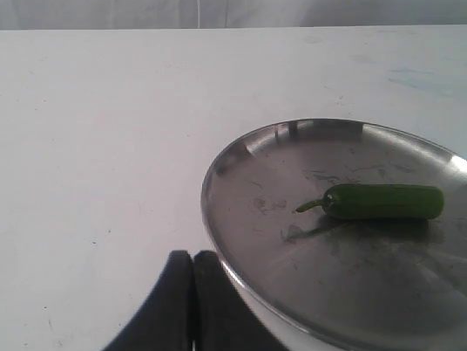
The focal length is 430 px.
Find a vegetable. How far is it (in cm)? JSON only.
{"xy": [380, 201], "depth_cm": 33.2}
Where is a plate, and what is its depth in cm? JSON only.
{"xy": [258, 301], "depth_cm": 27.9}
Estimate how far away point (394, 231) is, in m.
0.334
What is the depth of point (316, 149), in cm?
42.2
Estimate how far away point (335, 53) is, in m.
0.657
